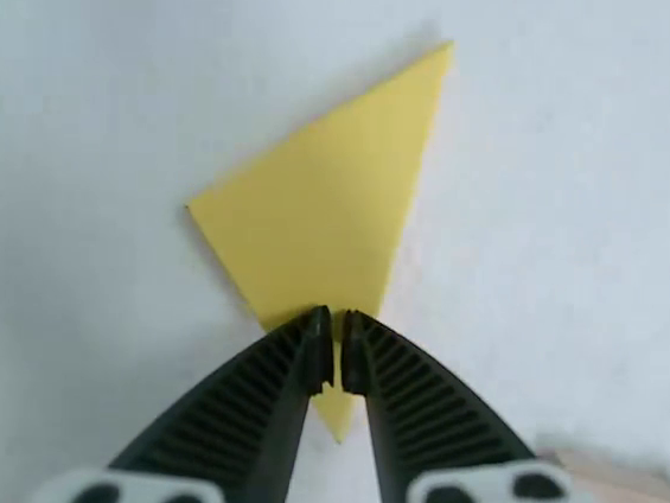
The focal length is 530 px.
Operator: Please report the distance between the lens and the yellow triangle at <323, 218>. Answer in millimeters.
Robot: 131 mm.
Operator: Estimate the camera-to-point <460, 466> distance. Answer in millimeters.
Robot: 82 mm.
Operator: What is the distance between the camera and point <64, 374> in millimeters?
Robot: 148 mm.
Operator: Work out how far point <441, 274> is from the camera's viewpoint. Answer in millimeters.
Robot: 130 mm.
